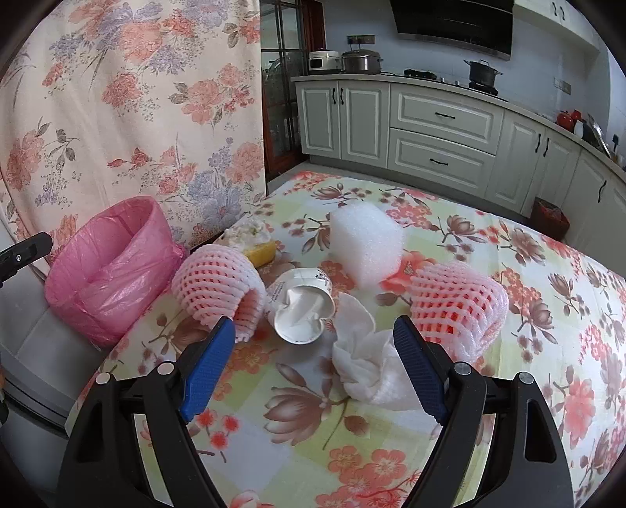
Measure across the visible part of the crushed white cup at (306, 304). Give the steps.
Physical span ≈ 5.7 cm
Edges: (264, 311), (333, 301)
Span in pixels = √((333 − 264)² + (311 − 301)²) = 70 px
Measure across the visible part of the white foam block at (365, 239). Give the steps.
Physical span ≈ 8.8 cm
Edges: (341, 208), (393, 274)
Span in pixels = √((393 − 341)² + (274 − 208)²) = 84 px
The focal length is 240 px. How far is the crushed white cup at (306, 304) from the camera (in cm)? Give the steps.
Depth = focal length × physical span ÷ span in pixels = 240 × 5.7 ÷ 70 = 19.5 cm
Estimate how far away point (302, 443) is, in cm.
14.4
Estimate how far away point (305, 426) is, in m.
0.15
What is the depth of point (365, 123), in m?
1.47
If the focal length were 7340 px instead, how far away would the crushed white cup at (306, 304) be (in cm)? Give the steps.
Depth = focal length × physical span ÷ span in pixels = 7340 × 5.7 ÷ 70 = 597.7 cm
